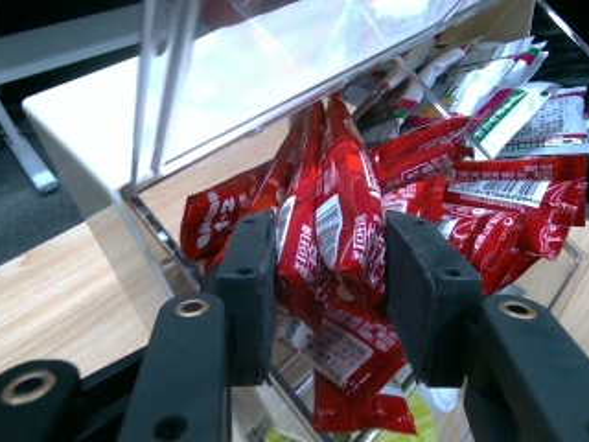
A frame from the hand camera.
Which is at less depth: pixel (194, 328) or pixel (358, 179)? Pixel (194, 328) is in front.
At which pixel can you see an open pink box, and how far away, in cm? No open pink box in view, so I can't say.
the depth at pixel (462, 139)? 14.8 cm from the camera.
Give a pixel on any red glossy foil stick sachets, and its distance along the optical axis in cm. (343, 212), 10.0 cm
